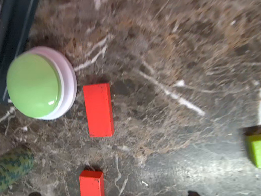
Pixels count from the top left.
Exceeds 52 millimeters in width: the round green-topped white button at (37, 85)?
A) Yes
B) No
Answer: A
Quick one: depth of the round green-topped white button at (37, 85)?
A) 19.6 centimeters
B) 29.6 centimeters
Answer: A
